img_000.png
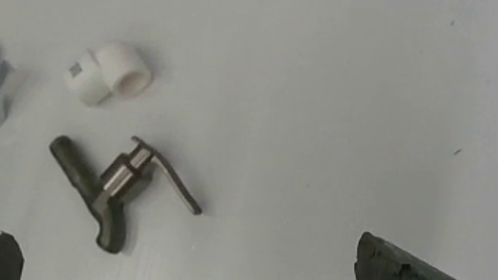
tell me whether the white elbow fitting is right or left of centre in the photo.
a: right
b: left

b

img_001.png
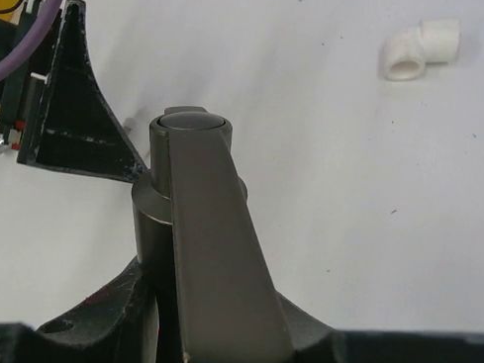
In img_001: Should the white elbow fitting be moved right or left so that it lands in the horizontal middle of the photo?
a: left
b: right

a

